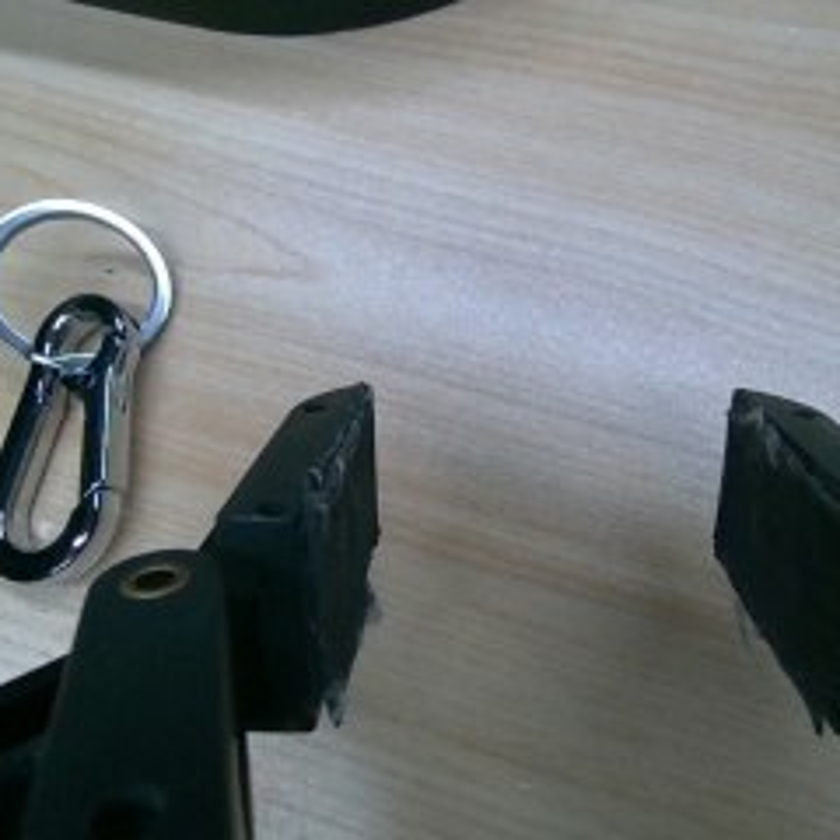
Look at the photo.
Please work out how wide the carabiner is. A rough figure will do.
Approximately 2cm.

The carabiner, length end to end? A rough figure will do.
Approximately 5cm.

